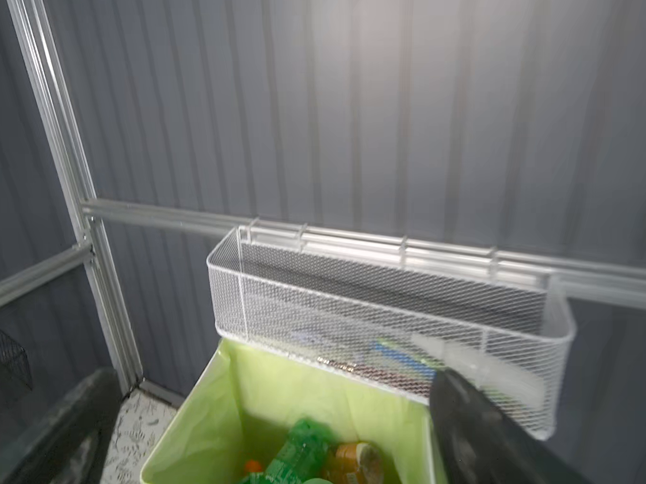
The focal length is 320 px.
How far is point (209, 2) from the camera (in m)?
0.440
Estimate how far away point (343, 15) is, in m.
0.369
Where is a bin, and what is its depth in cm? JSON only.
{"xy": [211, 418], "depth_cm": 44.4}
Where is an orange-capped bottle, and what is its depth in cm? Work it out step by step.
Position in the image: (359, 465)
Edges: (323, 468), (383, 468)
Span in the image = 383 - 323 = 60 px
Actual span ~ 8.5 cm
Distance from the camera = focal length * actual span / span in the image = 320 * 8.5 / 60 = 45.3 cm
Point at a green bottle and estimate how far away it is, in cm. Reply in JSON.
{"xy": [295, 458], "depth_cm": 44.8}
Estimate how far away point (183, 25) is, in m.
0.472
